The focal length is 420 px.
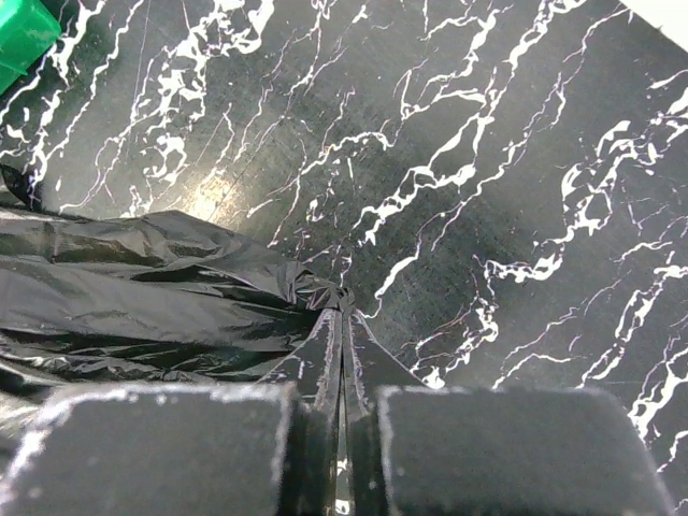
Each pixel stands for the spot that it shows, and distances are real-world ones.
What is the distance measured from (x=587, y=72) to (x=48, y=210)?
19.31 inches

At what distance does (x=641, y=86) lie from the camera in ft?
1.124

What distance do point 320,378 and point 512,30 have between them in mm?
366

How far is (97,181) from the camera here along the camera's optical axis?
0.382m

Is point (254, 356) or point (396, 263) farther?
point (396, 263)

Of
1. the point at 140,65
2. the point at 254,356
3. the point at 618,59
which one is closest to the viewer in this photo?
the point at 254,356

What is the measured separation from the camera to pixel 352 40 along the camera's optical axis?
0.355m

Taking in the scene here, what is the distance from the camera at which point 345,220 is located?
0.370 meters

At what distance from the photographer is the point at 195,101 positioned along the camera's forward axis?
369 mm

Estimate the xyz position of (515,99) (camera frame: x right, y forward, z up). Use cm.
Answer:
(14.0, 35.0, 13.7)

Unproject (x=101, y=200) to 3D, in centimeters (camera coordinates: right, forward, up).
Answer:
(-22.6, 38.3, 5.7)

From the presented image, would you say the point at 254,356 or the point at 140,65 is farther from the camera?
the point at 140,65

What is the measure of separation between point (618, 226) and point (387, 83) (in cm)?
23.1

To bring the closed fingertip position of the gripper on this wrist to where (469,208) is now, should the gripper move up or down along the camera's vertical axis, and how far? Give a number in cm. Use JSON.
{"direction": "up", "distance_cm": 6.6}

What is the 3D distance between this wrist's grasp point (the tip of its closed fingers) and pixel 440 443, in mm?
112

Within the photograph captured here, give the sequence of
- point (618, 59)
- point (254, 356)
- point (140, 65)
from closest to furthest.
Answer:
1. point (254, 356)
2. point (618, 59)
3. point (140, 65)

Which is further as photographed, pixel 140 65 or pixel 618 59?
pixel 140 65

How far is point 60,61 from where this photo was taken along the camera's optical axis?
14.73 inches

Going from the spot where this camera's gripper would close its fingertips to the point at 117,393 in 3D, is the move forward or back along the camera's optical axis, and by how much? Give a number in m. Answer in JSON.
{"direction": "back", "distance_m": 0.115}

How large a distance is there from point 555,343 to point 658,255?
4.47 inches

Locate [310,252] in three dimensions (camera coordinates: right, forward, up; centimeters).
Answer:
(-3.4, 37.4, 0.9)

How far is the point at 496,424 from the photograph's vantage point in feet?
0.107

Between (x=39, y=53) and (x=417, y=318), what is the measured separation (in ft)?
1.343

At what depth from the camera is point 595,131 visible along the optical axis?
1.142ft

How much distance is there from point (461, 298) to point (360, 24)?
0.250m

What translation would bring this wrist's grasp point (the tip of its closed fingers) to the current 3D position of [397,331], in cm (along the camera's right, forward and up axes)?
(4.5, 22.6, -4.2)

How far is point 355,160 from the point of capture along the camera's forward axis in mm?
364
